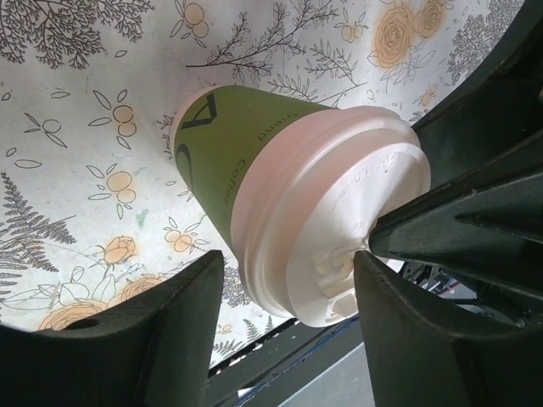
In this image, the depth of point [228, 131] is roughly 14.9 cm.
Along the camera's viewing axis, point [293, 146] is 11.6 cm out.
From the camera's viewpoint, the closer of point [210, 244] and point [50, 103] is point [50, 103].
Point [71, 31] appears at a camera distance of 16.2 cm.
